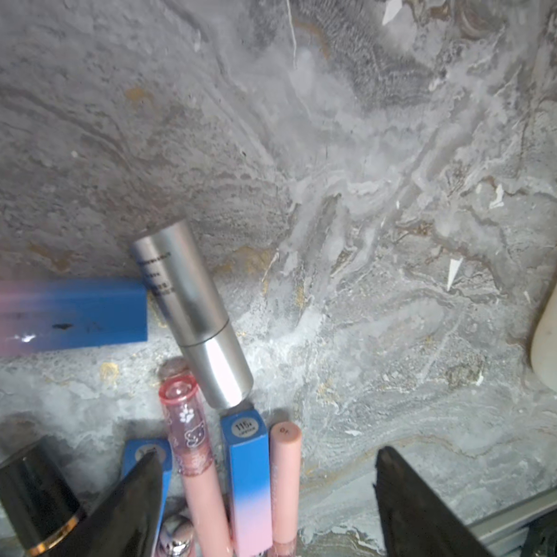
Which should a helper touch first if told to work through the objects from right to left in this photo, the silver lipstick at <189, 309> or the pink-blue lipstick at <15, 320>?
the silver lipstick
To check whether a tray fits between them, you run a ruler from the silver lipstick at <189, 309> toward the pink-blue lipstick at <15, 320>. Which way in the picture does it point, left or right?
left
